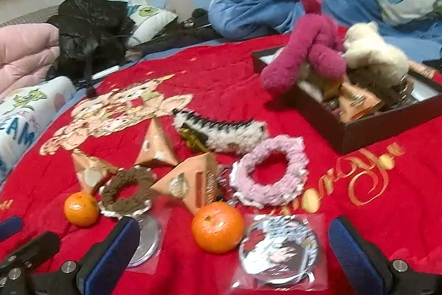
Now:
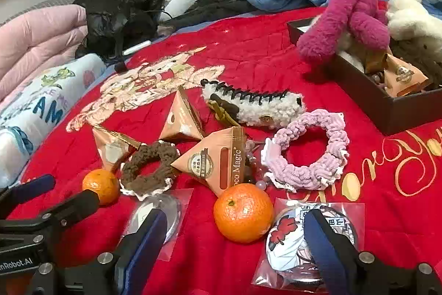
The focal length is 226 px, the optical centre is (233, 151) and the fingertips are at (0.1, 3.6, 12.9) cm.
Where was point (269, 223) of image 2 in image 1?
[241, 235]
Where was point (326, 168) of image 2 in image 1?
[287, 186]
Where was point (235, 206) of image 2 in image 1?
[211, 221]
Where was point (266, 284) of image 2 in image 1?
[243, 286]
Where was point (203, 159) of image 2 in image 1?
[180, 181]
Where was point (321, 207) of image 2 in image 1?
[285, 219]
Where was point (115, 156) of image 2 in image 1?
[94, 180]
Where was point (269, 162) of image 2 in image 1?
[237, 183]
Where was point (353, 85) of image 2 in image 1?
[311, 112]
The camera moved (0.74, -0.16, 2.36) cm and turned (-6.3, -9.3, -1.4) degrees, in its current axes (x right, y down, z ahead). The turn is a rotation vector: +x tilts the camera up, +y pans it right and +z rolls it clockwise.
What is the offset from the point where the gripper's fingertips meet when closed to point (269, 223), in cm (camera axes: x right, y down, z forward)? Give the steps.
Same point in image 1: (241, 235)
Lens distortion: small
With the camera's turn undone = (241, 235) rotated by (6.3, 9.3, 1.4) degrees = (276, 210)
Disparity in y = 210 - 223 = -13 px
Pixels from centre = 210 - 151 = 59 px
Depth = (focal length * move down - pixels from centre * move ahead) / disparity = (226 * (-0.16) - 59 * 2.36) / (-13) = (-36.16 - 139.24) / (-13) = -175.4 / (-13) = 13.5 cm
Right of the camera ~ 2.3 cm
Down from the camera ~ 4.4 cm
Offset = (right, down, depth) - fingertips = (2.3, 4.4, 13.5) - (0.1, 3.6, 12.9) = (2.2, 0.8, 0.6) cm
If I closed now, would that point be between the fingertips? maybe
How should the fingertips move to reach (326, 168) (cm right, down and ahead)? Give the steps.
Same point in image 1: (287, 186)
Lens distortion: small
With the camera's turn undone = (287, 186) rotated by (6.3, 9.3, 1.4) degrees = (326, 164)
Disparity in y = 164 - 168 = -4 px, too small to triangulate
Estimated depth ~ 14.7 cm
Right of the camera ~ 6.4 cm
Down from the camera ~ 1.1 cm
Offset = (right, down, depth) - fingertips = (6.4, 1.1, 14.7) - (0.1, 3.6, 12.9) = (6.3, -2.5, 1.8) cm
If I closed now, would that point be between the fingertips? no
